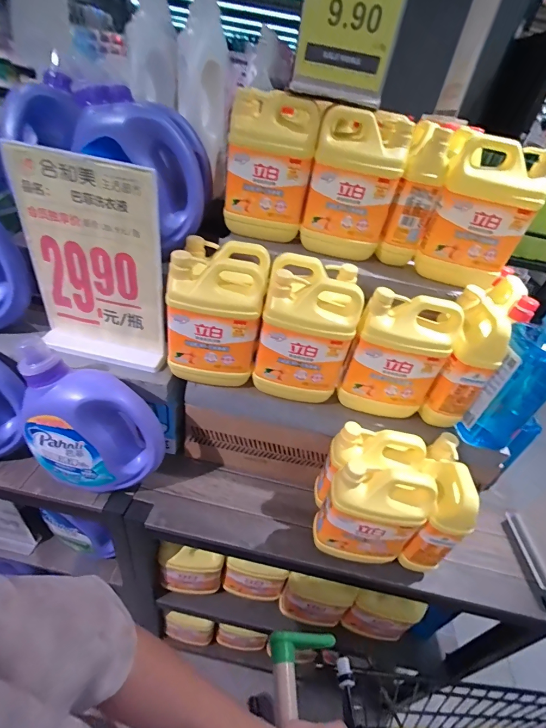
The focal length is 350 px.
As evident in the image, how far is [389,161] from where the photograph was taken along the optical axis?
570 mm

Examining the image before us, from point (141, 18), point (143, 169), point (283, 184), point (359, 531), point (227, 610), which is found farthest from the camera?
point (227, 610)

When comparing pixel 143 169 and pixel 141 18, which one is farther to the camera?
pixel 141 18

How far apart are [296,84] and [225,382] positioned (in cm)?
50.7

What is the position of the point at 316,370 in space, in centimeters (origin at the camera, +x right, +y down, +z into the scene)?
(7.2, 1.1, 58.3)

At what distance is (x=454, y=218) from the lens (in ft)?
1.95

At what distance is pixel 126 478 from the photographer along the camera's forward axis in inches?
24.70

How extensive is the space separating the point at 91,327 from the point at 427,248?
0.62 metres

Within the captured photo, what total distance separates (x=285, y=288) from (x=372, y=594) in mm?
689

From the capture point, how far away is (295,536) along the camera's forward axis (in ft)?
2.13

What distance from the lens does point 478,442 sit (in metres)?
0.64

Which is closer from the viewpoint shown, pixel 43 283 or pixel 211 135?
pixel 43 283

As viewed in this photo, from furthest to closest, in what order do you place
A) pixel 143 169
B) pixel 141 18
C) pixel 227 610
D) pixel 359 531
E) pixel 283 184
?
pixel 227 610
pixel 141 18
pixel 283 184
pixel 359 531
pixel 143 169

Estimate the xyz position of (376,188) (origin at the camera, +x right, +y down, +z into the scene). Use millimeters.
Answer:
(171, -291, 583)

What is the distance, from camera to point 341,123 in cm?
69.6

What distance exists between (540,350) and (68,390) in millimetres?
729

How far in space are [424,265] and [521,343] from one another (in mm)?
221

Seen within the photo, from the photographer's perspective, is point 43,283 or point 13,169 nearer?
point 13,169

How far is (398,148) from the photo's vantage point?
0.57 meters

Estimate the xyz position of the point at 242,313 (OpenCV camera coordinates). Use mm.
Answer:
(-46, -78, 539)

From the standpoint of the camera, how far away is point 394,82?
0.99m

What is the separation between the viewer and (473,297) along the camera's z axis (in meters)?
0.59

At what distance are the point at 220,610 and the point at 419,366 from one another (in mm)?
801
